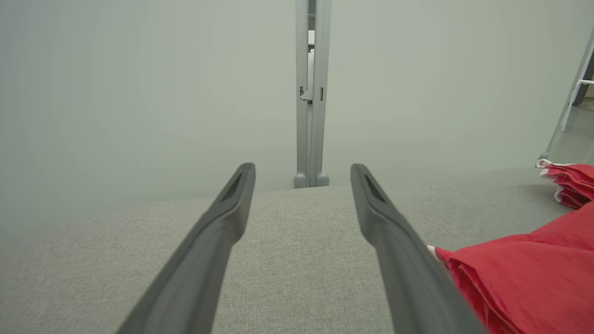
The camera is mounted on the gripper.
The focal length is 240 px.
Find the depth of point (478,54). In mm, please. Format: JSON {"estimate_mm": 653}
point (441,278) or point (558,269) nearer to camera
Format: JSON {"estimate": "point (441,278)"}
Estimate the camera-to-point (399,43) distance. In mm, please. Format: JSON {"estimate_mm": 606}
